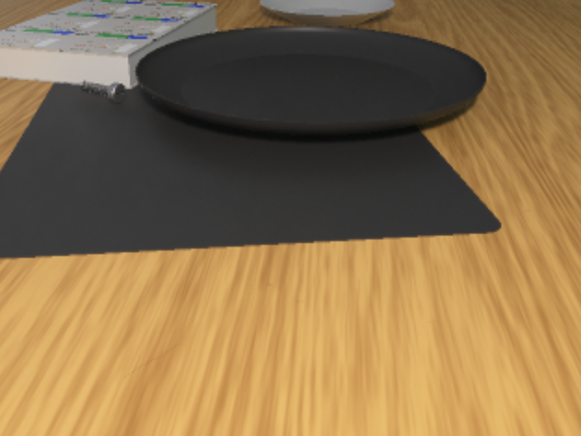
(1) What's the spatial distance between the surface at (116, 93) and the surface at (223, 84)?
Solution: 88 mm
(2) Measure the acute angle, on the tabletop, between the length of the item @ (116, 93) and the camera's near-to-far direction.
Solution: 61°
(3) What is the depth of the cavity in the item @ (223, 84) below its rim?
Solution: 19 mm
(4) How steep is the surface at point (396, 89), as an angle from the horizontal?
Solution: 0°
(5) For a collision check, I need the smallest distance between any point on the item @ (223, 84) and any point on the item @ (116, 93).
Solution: 12 mm
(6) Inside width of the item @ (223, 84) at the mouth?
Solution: 266 mm
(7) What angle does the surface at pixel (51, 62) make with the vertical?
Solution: 0°
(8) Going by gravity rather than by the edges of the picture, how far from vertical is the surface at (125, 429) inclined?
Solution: 90°
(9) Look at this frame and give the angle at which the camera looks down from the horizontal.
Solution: 29°
